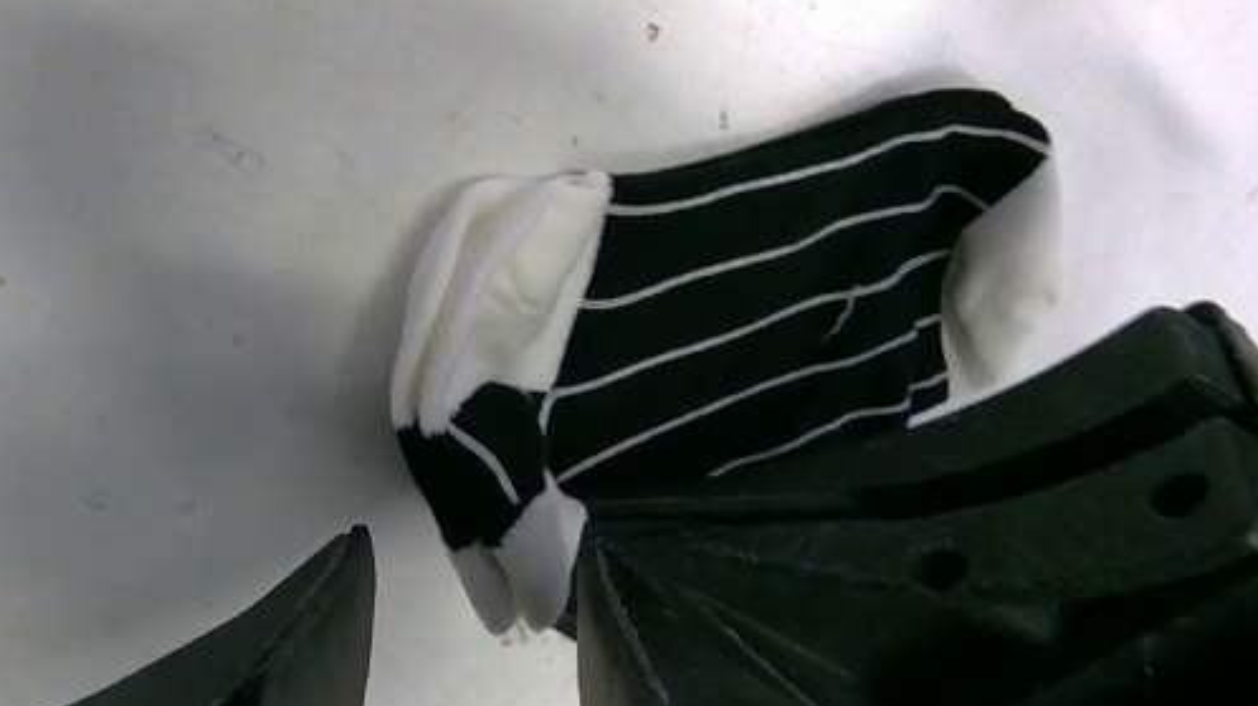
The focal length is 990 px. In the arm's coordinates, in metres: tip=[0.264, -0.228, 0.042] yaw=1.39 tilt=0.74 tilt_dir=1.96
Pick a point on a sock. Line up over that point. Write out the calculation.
Sock: pixel (631, 332)
Going straight down, the gripper lands at: (359, 464)
Error right in the image ≈ 0.055 m
Error up in the image ≈ 0.014 m
Image right, in the arm's axes = (cos(yaw), sin(yaw)) = (cos(1.39), sin(1.39)) = (0.180, 0.984)
Image up, in the arm's axes = (-sin(yaw), cos(yaw)) = (-0.984, 0.180)
Move = error right × image right + error up × image up = 0.055 × (0.180, 0.984) + 0.014 × (-0.984, 0.180) = (-0.004, 0.057) m
Target = tip + move = (0.264, -0.228) + (-0.004, 0.057) = (0.260, -0.171) m
Distance to move = √((-0.004)² + 0.057²) = 0.057 m
Already lined up (within 0.02 m)? 0.057 ≥ 0.02, so no
